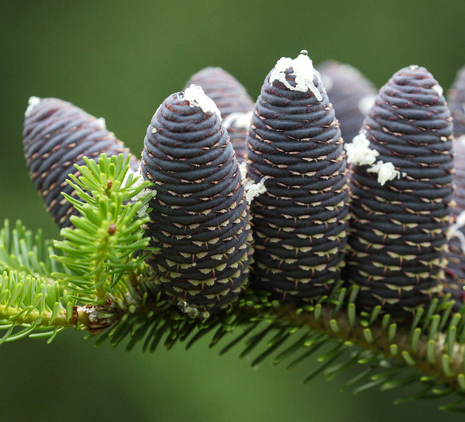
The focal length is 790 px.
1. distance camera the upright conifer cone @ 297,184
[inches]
8
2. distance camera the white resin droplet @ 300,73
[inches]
7
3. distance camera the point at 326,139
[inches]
8
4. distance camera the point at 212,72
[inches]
9
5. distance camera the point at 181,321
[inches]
8
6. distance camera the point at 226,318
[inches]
8
